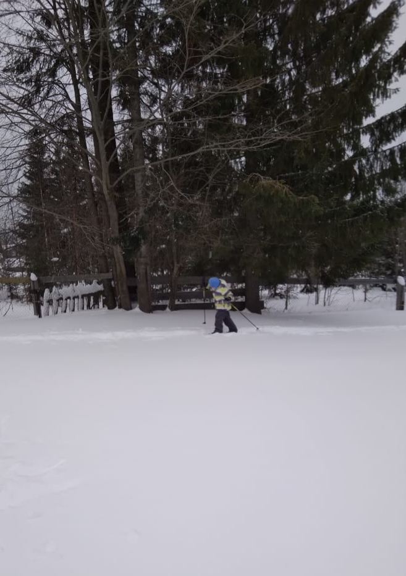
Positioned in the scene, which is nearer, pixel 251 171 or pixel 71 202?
pixel 251 171

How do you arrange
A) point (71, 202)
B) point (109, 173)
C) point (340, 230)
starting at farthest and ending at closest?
point (71, 202)
point (109, 173)
point (340, 230)

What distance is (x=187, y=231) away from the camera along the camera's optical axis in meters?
9.14

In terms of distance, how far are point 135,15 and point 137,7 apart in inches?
14.7

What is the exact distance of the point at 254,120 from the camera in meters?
8.66

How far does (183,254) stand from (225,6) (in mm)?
5817

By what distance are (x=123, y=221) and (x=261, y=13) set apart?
620 centimetres

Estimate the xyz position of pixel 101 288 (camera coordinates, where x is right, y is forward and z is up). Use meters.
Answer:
(-3.28, 11.50, -0.02)

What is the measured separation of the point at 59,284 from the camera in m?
12.1

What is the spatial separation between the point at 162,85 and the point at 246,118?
2.22 meters

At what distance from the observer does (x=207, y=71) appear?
28.0 feet

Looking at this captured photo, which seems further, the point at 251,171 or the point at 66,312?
the point at 66,312

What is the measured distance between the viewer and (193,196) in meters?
8.70

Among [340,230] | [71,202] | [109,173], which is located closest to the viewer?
[340,230]

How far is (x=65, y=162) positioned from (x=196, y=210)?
464 centimetres

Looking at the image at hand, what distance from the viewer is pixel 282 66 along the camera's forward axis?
865 centimetres

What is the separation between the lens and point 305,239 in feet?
28.2

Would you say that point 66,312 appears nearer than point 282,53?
No

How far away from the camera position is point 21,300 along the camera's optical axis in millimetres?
14578

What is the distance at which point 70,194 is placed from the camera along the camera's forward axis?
12.4 metres

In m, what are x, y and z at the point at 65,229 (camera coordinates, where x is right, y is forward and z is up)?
(-4.99, 12.95, 2.10)

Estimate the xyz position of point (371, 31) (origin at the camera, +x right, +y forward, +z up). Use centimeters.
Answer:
(356, 755, 541)

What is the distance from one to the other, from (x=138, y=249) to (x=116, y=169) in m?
3.26
